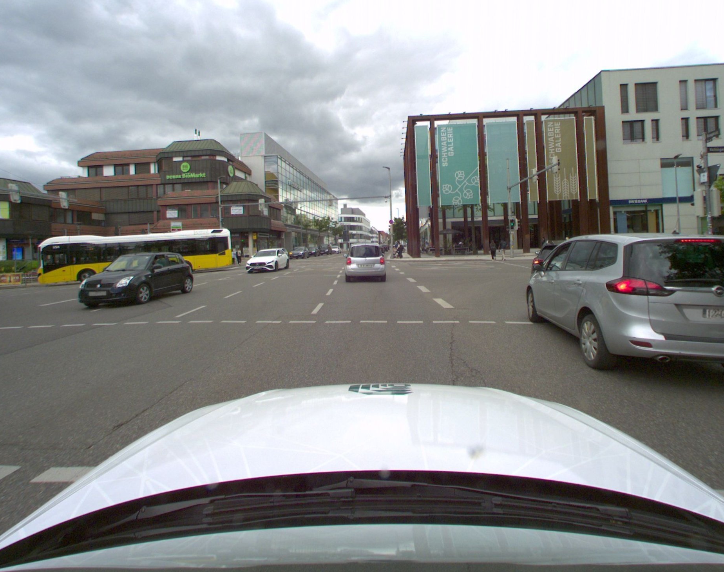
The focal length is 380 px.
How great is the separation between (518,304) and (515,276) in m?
7.70

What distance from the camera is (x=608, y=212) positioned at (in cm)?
3226

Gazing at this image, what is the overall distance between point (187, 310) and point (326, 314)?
3.50 metres

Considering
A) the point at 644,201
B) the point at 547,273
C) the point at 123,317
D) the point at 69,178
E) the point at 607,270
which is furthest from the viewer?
the point at 69,178

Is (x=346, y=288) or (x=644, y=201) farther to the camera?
(x=644, y=201)

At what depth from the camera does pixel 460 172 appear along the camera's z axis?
109 feet

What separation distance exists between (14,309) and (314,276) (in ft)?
33.5

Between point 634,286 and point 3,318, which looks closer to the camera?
point 634,286

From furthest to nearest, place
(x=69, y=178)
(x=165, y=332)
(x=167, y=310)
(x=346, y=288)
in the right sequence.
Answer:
(x=69, y=178), (x=346, y=288), (x=167, y=310), (x=165, y=332)

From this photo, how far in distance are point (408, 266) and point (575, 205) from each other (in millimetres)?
24111

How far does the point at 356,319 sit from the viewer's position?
25.6 feet

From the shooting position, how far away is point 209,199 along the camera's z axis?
4393 centimetres

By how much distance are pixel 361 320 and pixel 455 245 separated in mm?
42186

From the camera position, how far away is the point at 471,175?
3309cm

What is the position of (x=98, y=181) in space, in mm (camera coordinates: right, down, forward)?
(-34908, -13760, 50463)

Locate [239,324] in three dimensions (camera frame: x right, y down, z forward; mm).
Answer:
(-2301, 689, 7412)

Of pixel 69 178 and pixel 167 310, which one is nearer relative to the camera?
pixel 167 310

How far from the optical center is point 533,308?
282 inches

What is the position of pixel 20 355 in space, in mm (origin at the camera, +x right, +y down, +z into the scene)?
(-4960, 967, 5880)

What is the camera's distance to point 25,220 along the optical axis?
1559 inches

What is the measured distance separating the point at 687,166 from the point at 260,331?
143 feet

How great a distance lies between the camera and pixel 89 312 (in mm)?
10102

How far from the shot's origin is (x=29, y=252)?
1631 inches
